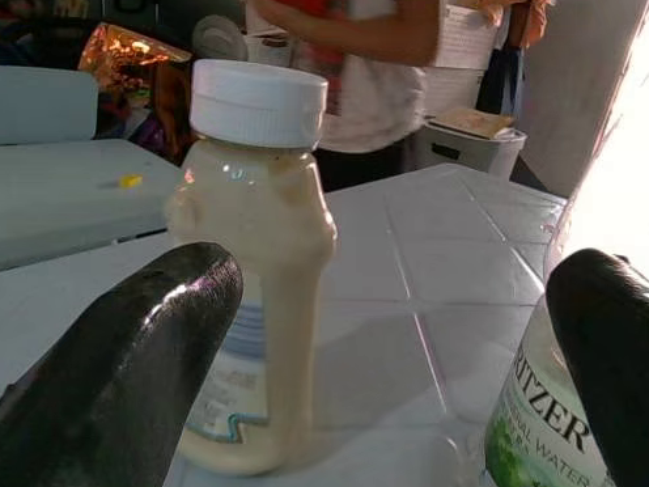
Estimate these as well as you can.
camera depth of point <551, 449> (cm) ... 13.1
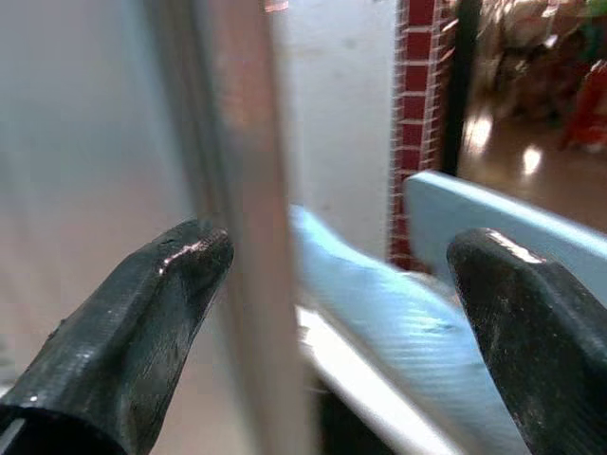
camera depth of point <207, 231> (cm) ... 9.2
